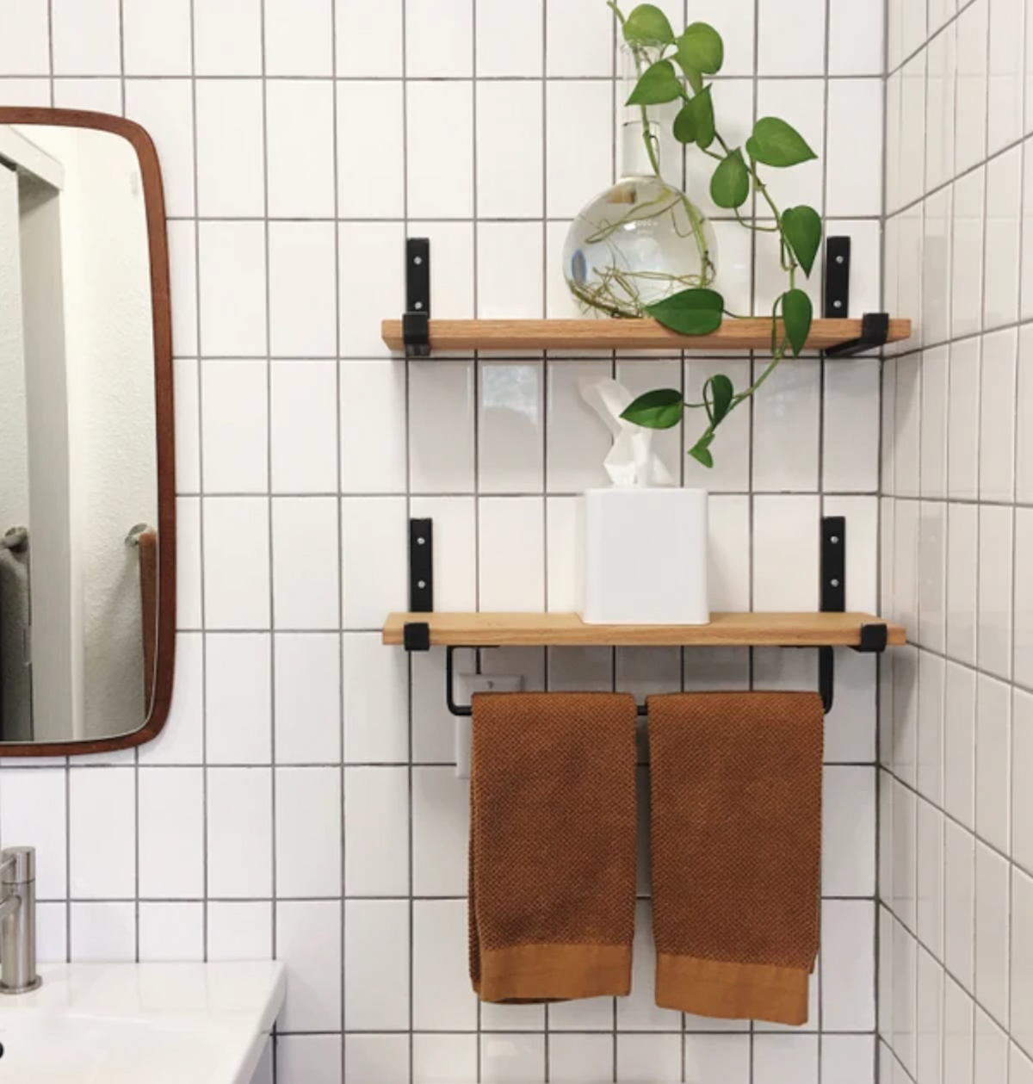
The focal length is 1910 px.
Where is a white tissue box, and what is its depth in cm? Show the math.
Pixel: (643, 556)
Endpoints: (635, 489), (651, 623)
Apparent size = sqrt((651 - 635)**2 + (623 - 489)**2) = 135 px
Actual size ~ 14.3 cm
Distance from the camera = focal length * actual size / apparent size = 1910 * 14.3 / 135 = 202.3 cm
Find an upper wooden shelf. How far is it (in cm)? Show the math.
Pixel: (621, 334)
Endpoints: (383, 334), (907, 334)
Apparent size = 907 - 383 = 524 px
Actual size ~ 55.0 cm
Distance from the camera = focal length * actual size / apparent size = 1910 * 55.0 / 524 = 200.5 cm
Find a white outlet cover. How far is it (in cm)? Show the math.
Pixel: (467, 723)
Endpoints: (455, 777), (492, 674)
Apparent size = sqrt((492 - 455)**2 + (777 - 674)**2) = 109 px
Actual size ~ 12.1 cm
Distance from the camera = focal length * actual size / apparent size = 1910 * 12.1 / 109 = 212.0 cm
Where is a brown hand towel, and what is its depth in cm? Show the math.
Pixel: (737, 852)
Endpoints: (734, 693), (737, 1018)
Apparent size = sqrt((737 - 734)**2 + (1018 - 693)**2) = 325 px
Actual size ~ 34.8 cm
Distance from the camera = focal length * actual size / apparent size = 1910 * 34.8 / 325 = 204.5 cm
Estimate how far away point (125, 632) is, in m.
2.13
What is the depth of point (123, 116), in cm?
211.2
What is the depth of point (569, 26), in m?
2.11
